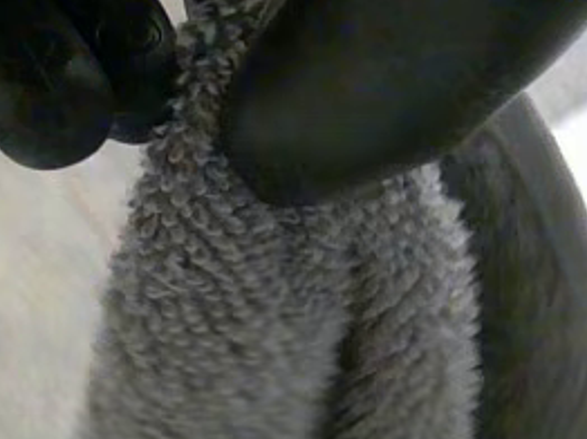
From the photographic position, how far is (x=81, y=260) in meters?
0.587

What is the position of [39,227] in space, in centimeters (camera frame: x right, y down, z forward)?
(-17.0, 0.5, 57.2)

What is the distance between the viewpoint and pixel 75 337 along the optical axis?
0.586m

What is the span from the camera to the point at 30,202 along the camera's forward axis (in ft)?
1.865

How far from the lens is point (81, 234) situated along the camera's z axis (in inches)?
23.07

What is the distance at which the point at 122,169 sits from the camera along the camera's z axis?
0.600 m

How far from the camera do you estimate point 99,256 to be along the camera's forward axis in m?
0.594

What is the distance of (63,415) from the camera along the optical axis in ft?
1.918

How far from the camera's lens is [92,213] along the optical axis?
1.933ft

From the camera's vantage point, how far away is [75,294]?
58.5cm
